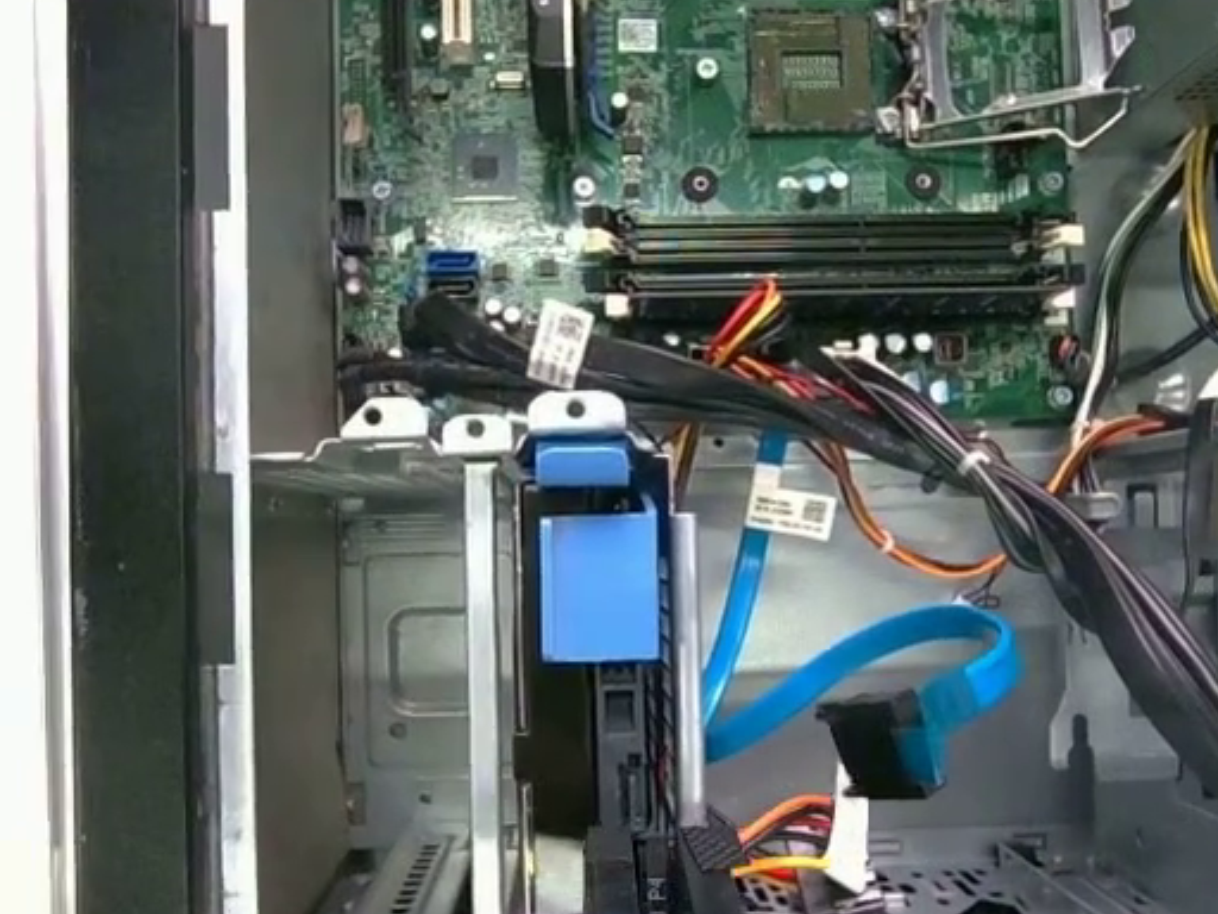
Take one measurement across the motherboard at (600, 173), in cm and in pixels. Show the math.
True span: about 24.1 cm
Endpoints: (338, 173), (1066, 173)
Apparent span = 1066 - 338 = 728 px
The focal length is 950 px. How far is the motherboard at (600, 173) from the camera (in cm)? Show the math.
Depth = focal length * true span / apparent span = 950 * 24.1 / 728 = 31.4 cm
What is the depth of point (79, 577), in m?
0.149
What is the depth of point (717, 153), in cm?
31.3
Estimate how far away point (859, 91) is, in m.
0.312
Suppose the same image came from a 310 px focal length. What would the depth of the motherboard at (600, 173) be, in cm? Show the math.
Depth = focal length * true span / apparent span = 310 * 24.1 / 728 = 10.3 cm
